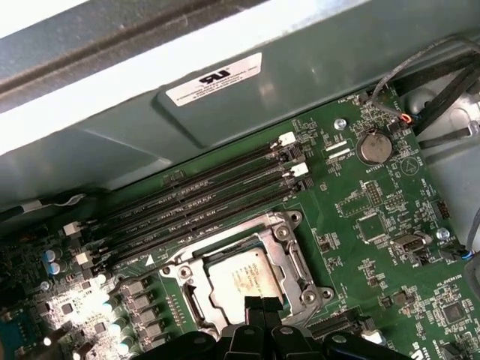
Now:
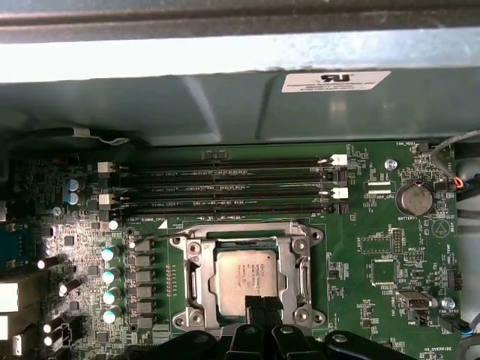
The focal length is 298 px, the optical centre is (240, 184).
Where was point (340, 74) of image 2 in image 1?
[216, 72]
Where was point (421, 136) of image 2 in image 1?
[358, 86]
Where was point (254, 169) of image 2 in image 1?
[213, 176]
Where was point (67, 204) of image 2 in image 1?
[52, 275]
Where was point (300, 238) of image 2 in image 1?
[280, 226]
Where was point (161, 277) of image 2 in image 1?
[165, 310]
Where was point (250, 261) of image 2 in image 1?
[241, 265]
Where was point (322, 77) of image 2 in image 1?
[201, 81]
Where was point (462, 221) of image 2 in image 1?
[428, 152]
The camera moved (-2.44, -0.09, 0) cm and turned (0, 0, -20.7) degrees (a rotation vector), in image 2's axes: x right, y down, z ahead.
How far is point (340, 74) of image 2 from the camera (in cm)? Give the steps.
Same point in image 1: (216, 72)
Lens distortion: small
Corrected for the turn = (216, 72) rotated by (0, 0, 20.7) degrees = (257, 71)
Disparity in x = 257 − 340 = -83 px
Pixels from centre = 257 − 240 = 17 px
Depth = (focal length × move right − pixels from centre × move ahead) ÷ disparity = (298 × (-2.44) − 17 × 0) ÷ (-83) = (-727.12 − 0) ÷ (-83) = -727.12 ÷ (-83) = 8.8 cm
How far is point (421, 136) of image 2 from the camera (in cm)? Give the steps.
Same point in image 1: (358, 86)
Lens distortion: small
Corrected for the turn = (358, 86) rotated by (0, 0, 20.7) degrees = (385, 134)
Disparity in x = 385 − 421 = -36 px
Pixels from centre = 385 − 240 = 145 px
Depth = (focal length × move right − pixels from centre × move ahead) ÷ disparity = (298 × (-2.44) − 145 × 0) ÷ (-36) = (-727.12 − 0) ÷ (-36) = -727.12 ÷ (-36) = 20.2 cm
